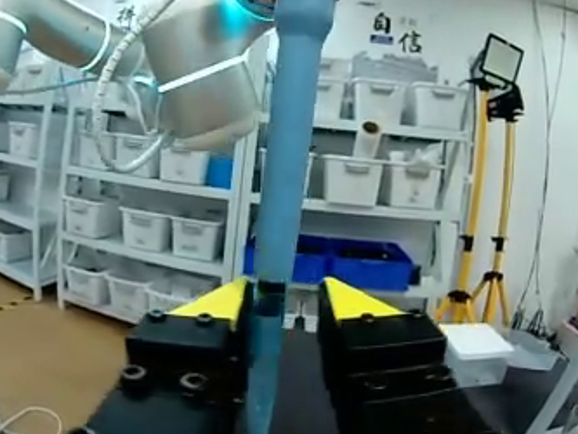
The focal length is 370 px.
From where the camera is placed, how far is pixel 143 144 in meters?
1.930

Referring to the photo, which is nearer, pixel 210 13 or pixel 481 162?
pixel 210 13

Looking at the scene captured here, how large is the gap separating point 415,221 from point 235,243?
3.910 ft

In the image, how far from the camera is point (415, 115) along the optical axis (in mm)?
1765

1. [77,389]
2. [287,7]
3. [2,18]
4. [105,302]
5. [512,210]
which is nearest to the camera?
[287,7]

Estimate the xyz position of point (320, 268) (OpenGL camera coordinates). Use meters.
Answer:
(0.154, -0.257, -1.813)

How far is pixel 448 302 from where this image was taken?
66.77 inches

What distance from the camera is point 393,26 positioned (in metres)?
2.203

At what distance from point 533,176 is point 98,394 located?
290.7 cm

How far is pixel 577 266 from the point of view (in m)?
2.200

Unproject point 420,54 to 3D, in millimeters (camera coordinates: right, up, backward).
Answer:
(910, 1074, -2200)

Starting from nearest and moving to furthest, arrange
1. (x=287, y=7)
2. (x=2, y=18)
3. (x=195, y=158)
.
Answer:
(x=287, y=7)
(x=2, y=18)
(x=195, y=158)

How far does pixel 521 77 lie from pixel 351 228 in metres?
1.667

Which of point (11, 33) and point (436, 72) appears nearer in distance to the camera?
point (11, 33)

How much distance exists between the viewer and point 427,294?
1844 millimetres

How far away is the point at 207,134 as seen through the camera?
38.8cm

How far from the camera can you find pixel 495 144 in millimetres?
2172

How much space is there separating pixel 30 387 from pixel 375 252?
2.029 m

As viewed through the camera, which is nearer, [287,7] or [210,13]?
[287,7]

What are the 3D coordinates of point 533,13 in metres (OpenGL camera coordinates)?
(1.949, 1.488, -2.058)

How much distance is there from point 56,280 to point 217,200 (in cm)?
137.7

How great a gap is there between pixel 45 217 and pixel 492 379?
276.4 cm

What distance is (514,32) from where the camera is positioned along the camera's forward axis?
2.099m
